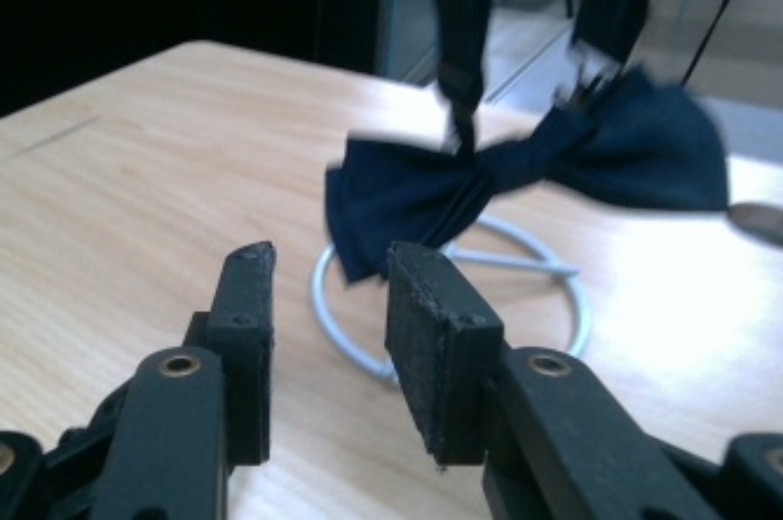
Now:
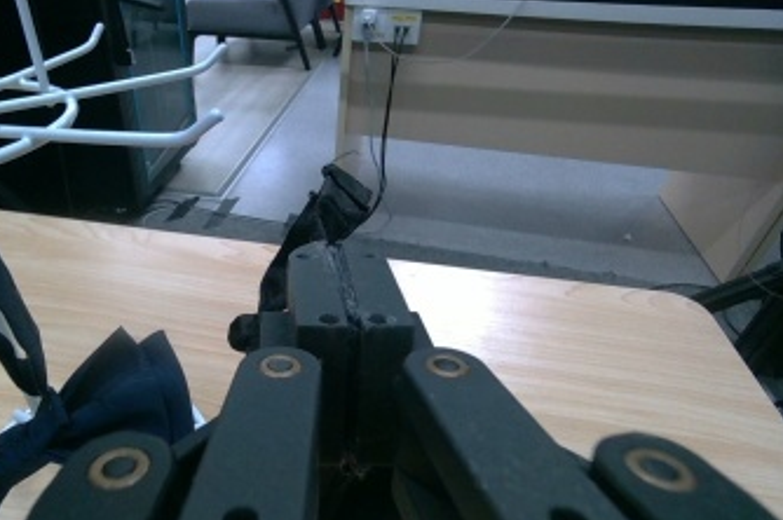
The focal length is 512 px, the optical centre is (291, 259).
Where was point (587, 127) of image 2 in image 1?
out of view
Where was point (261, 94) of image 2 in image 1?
[508, 41]
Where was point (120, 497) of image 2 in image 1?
on the gripper
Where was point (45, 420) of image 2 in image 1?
[561, 130]
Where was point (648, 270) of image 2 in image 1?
out of view
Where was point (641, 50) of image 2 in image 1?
out of view
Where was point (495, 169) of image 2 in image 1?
out of view
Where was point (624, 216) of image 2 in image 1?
out of view
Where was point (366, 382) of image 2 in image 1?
on the gripper
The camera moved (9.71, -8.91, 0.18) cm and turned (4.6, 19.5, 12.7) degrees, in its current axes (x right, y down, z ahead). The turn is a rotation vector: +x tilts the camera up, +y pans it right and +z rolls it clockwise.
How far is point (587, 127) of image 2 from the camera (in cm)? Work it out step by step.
Same point in image 1: out of view, so can't triangulate
Depth: about 131.7 cm
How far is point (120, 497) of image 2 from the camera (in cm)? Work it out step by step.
Same point in image 1: it moves with the camera, so can't triangulate
Depth: about 5.2 cm
